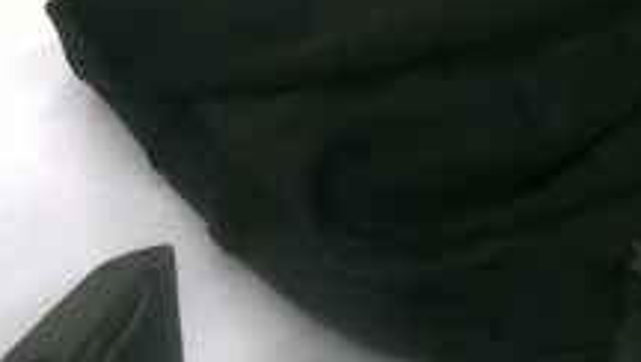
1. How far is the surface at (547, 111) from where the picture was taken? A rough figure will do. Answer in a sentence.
From the lens, the surface at (547, 111) is about 17 centimetres away.
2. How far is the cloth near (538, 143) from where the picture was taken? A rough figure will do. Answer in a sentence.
From the lens, the cloth near (538, 143) is about 17 centimetres away.
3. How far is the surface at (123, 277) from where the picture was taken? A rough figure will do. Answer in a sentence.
From the lens, the surface at (123, 277) is about 9 centimetres away.
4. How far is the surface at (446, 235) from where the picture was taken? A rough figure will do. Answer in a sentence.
From the lens, the surface at (446, 235) is about 15 centimetres away.
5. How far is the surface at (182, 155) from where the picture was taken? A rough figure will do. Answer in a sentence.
From the lens, the surface at (182, 155) is about 16 centimetres away.
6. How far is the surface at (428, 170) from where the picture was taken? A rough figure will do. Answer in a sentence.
From the lens, the surface at (428, 170) is about 16 centimetres away.
